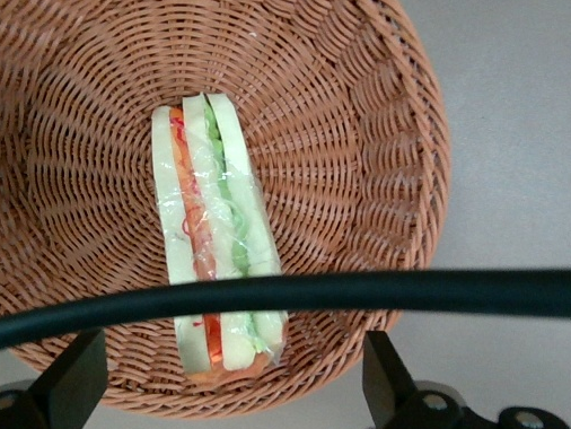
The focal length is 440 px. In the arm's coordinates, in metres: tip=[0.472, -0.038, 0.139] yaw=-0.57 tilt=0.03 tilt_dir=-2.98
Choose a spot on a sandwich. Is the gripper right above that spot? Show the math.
Sandwich: at (214, 247)
Where the gripper would land: (241, 316)
Offset right in the image ≈ -0.014 m
Offset up in the image ≈ 0.022 m
Image right, in the arm's axes = (cos(yaw), sin(yaw)) = (cos(-0.57), sin(-0.57)) = (0.842, -0.540)
Image up, in the arm's axes = (-sin(yaw), cos(yaw)) = (0.540, 0.842)
Move = offset right * image right + offset up * image up = -0.014 * (0.842, -0.540) + 0.022 * (0.540, 0.842) = (0.000, 0.026) m
New position = tip + move = (0.472, -0.038) + (0.000, 0.026) = (0.472, -0.012) m
Distance to move = sqrt(0.000^2 + 0.026^2) = 0.026 m
Lined up (within 0.02 m)? 0.026 >= 0.02, so no
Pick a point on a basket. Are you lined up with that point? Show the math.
Basket: at (43, 89)
Where the gripper would land: (241, 316)
Offset right in the image ≈ -0.128 m
Offset up in the image ≈ 0.098 m
Image right, in the arm's axes = (cos(yaw), sin(yaw)) = (cos(-0.57), sin(-0.57)) = (0.842, -0.540)
Image up, in the arm's axes = (-sin(yaw), cos(yaw)) = (0.540, 0.842)
Move = offset right * image right + offset up * image up = -0.128 * (0.842, -0.540) + 0.098 * (0.540, 0.842) = (-0.055, 0.152) m
New position = tip + move = (0.472, -0.038) + (-0.055, 0.152) = (0.417, 0.114) m
Distance to move = sqrt((-0.055)^2 + 0.152^2) = 0.162 m
Lined up (within 0.02 m)? 0.162 >= 0.02, so no
